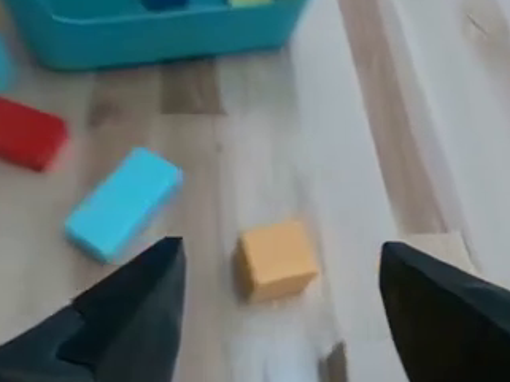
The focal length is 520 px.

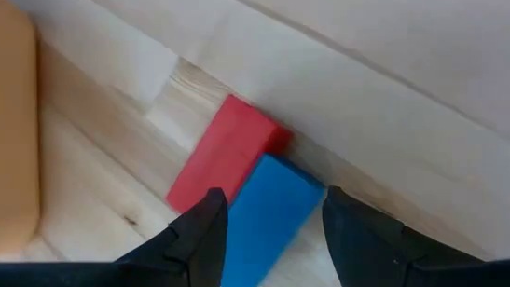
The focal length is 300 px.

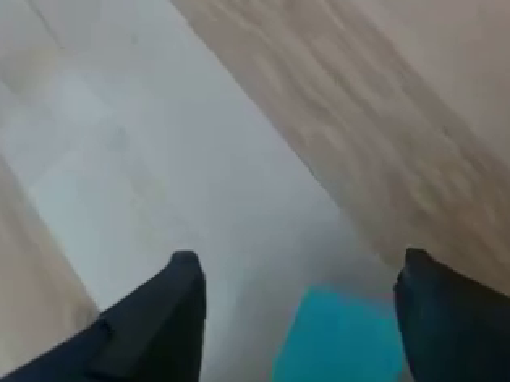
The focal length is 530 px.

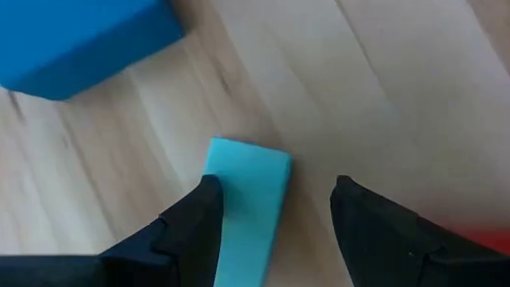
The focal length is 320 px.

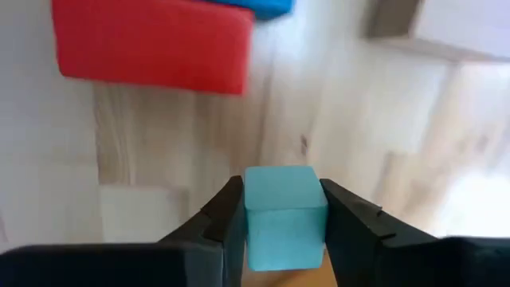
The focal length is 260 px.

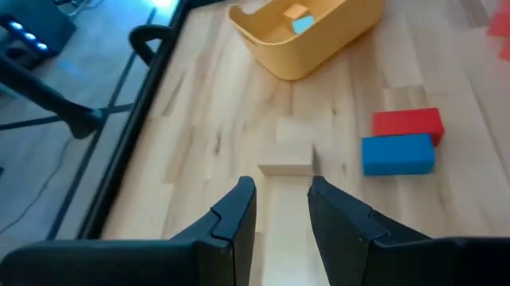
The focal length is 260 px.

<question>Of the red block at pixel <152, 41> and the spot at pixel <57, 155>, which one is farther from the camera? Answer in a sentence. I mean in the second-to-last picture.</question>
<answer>Ranking the spot at pixel <57, 155> and the red block at pixel <152, 41> by depth, the farther comes out as the spot at pixel <57, 155>.</answer>
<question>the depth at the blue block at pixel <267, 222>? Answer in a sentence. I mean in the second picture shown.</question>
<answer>The depth of the blue block at pixel <267, 222> is 12.6 cm.</answer>
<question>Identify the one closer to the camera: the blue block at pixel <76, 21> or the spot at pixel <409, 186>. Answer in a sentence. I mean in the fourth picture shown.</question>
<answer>Between the blue block at pixel <76, 21> and the spot at pixel <409, 186>, the one that comes first in depth is the blue block at pixel <76, 21>.</answer>
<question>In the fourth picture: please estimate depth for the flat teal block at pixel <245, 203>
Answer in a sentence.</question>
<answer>The camera's distance to the flat teal block at pixel <245, 203> comes out to 10.7 cm.</answer>
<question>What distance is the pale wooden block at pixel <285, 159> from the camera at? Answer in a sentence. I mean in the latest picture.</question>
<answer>The pale wooden block at pixel <285, 159> appears at a camera distance of 27.5 cm.</answer>
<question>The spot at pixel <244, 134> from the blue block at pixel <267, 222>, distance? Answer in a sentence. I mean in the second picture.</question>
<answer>The segment joining the spot at pixel <244, 134> and the blue block at pixel <267, 222> has a length of 4.0 cm.</answer>
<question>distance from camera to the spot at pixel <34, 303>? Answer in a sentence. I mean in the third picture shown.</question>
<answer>The estimated depth of the spot at pixel <34, 303> from the camera is 18.8 cm.</answer>
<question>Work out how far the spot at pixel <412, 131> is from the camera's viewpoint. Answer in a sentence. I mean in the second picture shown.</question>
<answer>The spot at pixel <412, 131> is at a depth of 13.9 cm.</answer>
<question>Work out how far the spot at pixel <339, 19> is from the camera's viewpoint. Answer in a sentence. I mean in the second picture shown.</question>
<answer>The distance from the camera to the spot at pixel <339, 19> is 15.4 cm.</answer>
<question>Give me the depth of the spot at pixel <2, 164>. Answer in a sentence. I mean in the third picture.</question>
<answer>The spot at pixel <2, 164> appears at a camera distance of 19.7 cm.</answer>
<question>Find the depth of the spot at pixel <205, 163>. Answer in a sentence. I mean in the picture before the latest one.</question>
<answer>Measured from the camera, the spot at pixel <205, 163> is 13.1 cm away.</answer>
